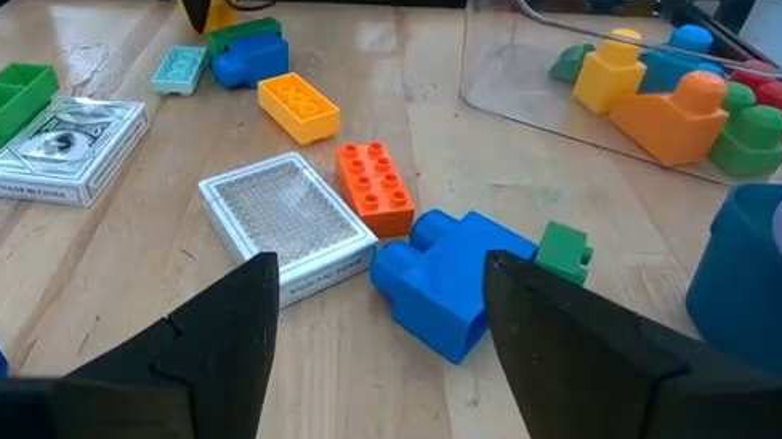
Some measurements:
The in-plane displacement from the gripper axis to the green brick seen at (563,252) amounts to 101 mm right and 63 mm down.
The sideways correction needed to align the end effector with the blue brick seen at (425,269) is 33 mm right.
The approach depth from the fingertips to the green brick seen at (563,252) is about 124 mm.
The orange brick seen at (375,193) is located 188 mm from the end effector's fingertips.
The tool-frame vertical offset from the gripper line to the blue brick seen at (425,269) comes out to 66 mm down.
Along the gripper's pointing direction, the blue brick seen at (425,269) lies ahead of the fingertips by 113 mm.
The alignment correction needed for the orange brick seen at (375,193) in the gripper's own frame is 15 mm right and 54 mm down.
